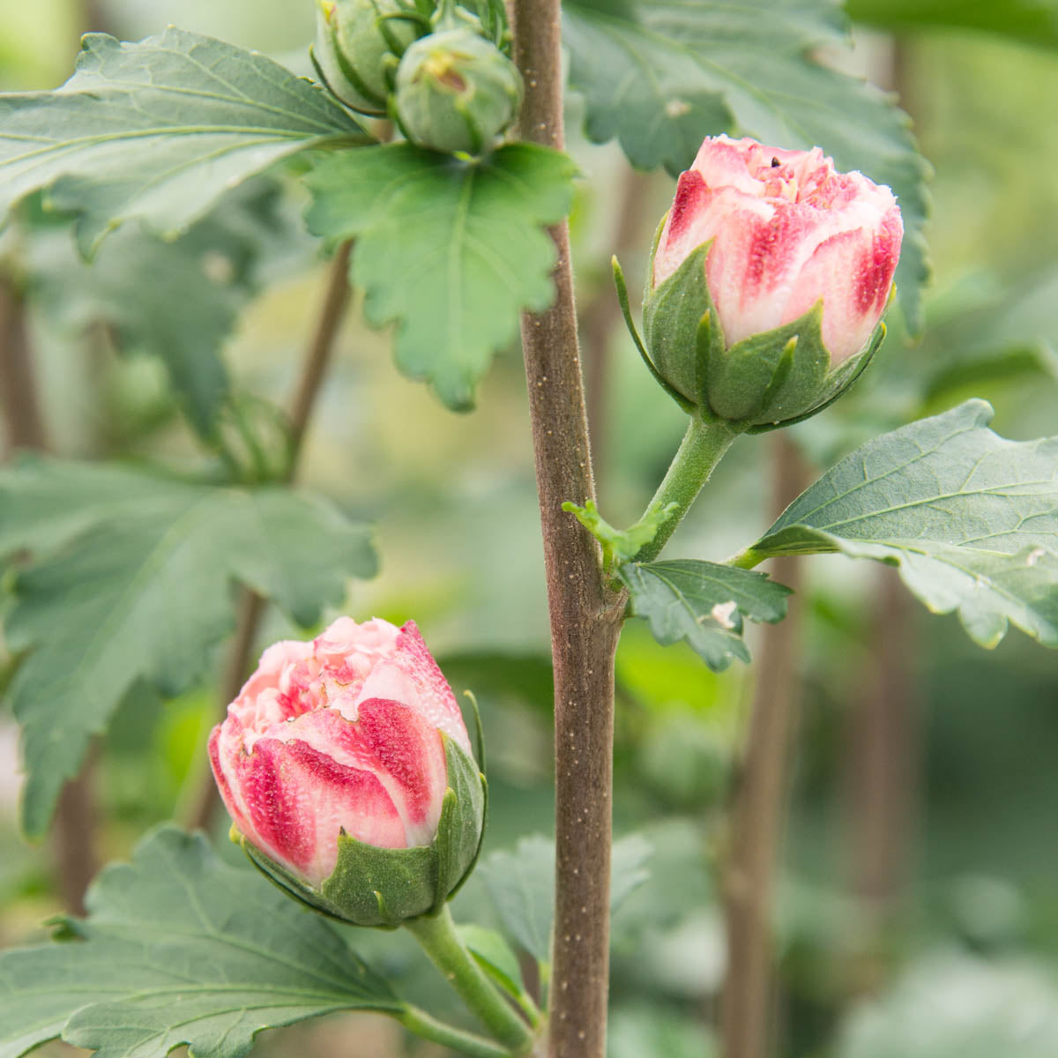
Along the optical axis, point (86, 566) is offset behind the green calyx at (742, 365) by 12 centimeters.
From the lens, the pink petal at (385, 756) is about 25 centimeters away.
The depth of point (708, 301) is 25 centimeters.
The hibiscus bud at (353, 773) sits 25 centimeters from the camera.
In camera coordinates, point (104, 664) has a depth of 36 centimeters.
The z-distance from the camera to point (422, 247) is 24 centimeters.
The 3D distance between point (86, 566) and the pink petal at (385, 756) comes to 14 centimeters.
